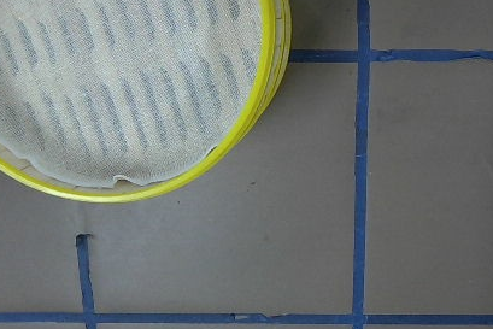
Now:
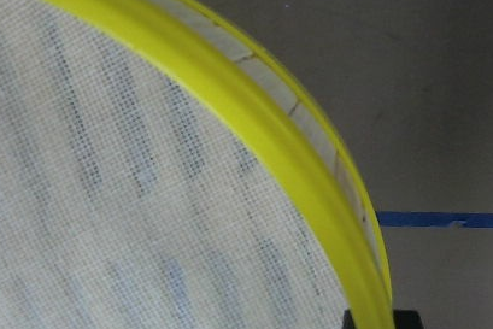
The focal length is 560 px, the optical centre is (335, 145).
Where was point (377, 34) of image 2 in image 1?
out of view
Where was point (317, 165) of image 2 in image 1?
moved
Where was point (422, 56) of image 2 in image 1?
out of view
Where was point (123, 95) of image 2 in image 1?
out of view
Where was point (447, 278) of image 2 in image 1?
out of view
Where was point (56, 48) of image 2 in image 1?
out of view
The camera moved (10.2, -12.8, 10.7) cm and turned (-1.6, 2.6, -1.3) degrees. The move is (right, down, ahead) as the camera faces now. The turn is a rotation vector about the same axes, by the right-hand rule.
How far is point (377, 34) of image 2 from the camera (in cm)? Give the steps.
Same point in image 1: out of view, so can't triangulate
Depth: about 32.2 cm
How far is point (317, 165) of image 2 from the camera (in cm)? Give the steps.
Same point in image 1: it moved, so can't triangulate
Depth: about 10.1 cm
